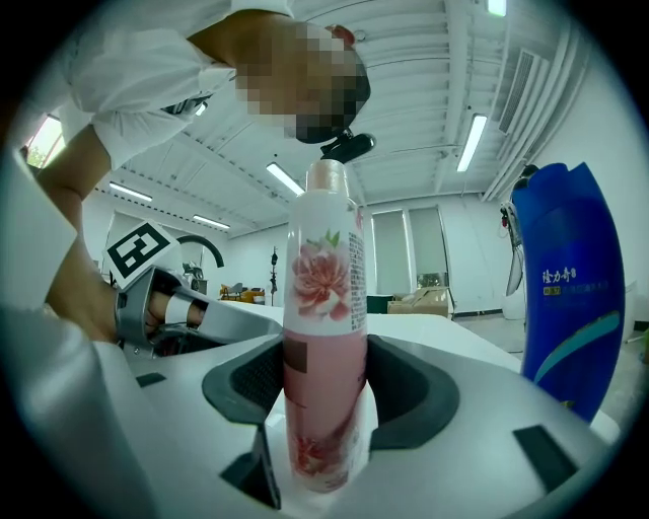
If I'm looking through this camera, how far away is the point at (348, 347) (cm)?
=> Roughly 6.3 cm
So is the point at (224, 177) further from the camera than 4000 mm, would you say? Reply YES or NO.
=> NO
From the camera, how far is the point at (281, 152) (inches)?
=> Roughly 88.1 in
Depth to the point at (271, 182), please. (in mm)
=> Roughly 3017 mm
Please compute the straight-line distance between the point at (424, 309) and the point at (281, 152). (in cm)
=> Roughly 321.7 cm
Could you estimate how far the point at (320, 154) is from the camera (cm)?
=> Roughly 235.0 cm
